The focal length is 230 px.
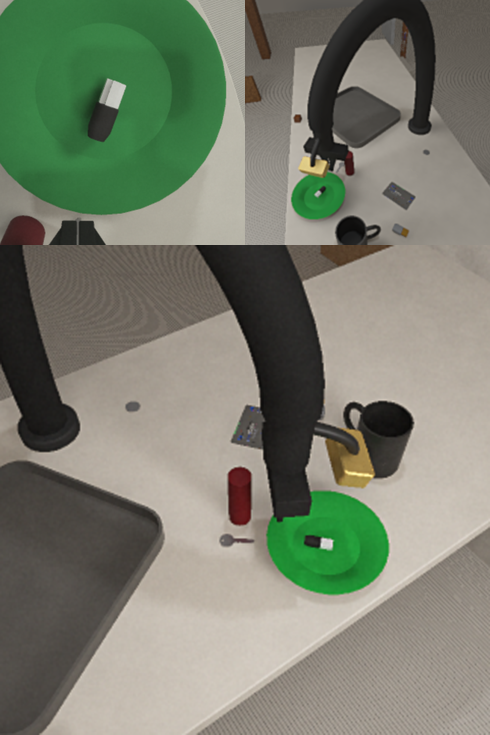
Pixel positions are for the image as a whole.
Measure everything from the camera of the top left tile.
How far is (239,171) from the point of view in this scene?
0.576 feet

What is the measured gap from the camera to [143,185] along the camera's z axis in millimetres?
145

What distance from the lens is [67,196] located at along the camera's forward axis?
0.443 ft

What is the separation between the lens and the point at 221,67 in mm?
137

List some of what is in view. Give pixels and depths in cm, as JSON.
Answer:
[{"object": "plug", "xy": [106, 110], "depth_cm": 12.9}, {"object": "plate", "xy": [68, 73], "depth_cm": 13.4}]

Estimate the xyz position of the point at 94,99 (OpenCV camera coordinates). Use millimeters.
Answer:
(-17, -14, 140)

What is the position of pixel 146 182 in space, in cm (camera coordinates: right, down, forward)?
(1.7, 3.9, 14.6)

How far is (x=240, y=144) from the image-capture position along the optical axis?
17.1 cm

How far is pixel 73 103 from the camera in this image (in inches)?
5.42

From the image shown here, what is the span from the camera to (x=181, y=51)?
5.46 inches

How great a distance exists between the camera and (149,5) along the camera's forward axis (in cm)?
12.8
